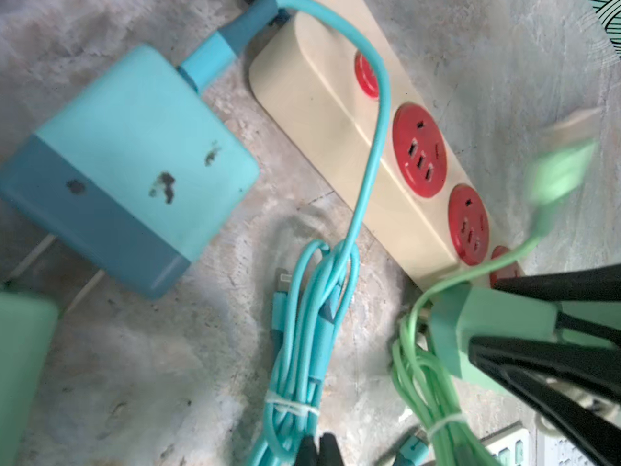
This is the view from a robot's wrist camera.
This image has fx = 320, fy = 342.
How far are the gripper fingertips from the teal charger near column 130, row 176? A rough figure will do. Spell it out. Eighty-five millimetres.
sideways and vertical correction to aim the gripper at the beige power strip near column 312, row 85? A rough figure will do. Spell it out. Two millimetres to the left, then eighty-nine millimetres up.
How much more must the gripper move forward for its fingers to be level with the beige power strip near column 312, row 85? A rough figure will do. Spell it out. Sixty-two millimetres.
